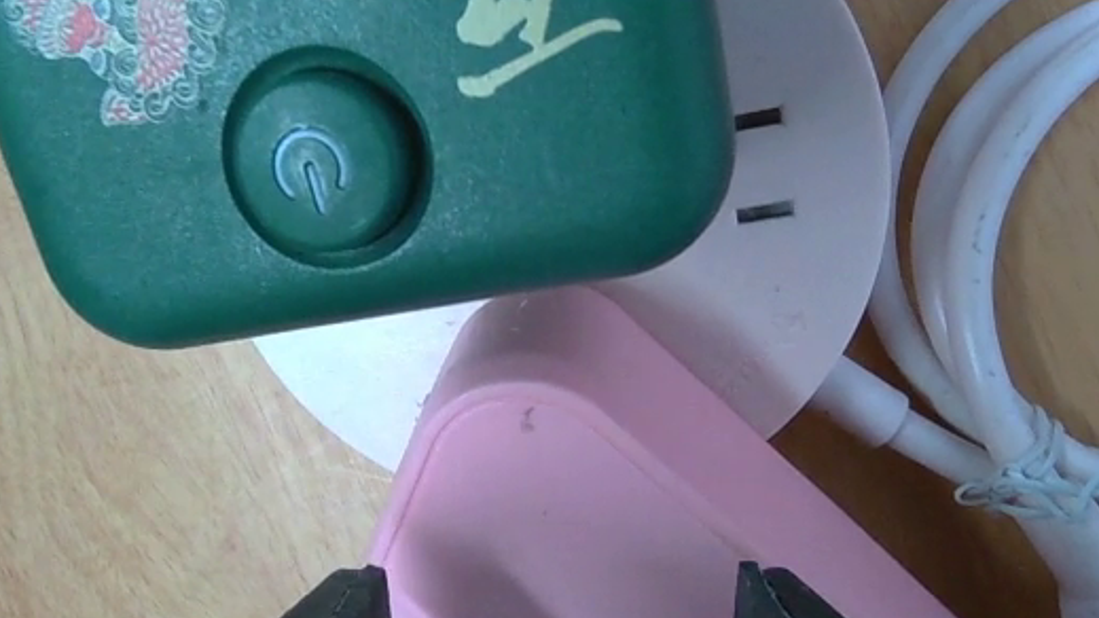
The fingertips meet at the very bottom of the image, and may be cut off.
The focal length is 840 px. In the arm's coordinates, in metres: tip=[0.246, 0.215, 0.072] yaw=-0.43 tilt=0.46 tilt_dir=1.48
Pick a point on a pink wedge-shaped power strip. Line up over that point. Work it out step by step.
Pink wedge-shaped power strip: pixel (583, 498)
Spot straight below the gripper: (571, 588)
Gap right in the picture ~ 0.002 m
Gap up in the picture ~ 0.012 m
Picture right, in the arm's axes = (cos(yaw), sin(yaw)) = (cos(-0.43), sin(-0.43)) = (0.909, -0.417)
Picture up, in the arm's axes = (-sin(yaw), cos(yaw)) = (0.417, 0.909)
Move = gap right * picture right + gap up * picture up = 0.002 * (0.909, -0.417) + 0.012 * (0.417, 0.909) = (0.007, 0.010) m
Target = tip + move = (0.246, 0.215) + (0.007, 0.010) = (0.253, 0.225) m
Distance to move = sqrt(0.007**2 + 0.010**2) = 0.012 m
Lined up already (within 0.02 m)? 0.012 < 0.02, so yes
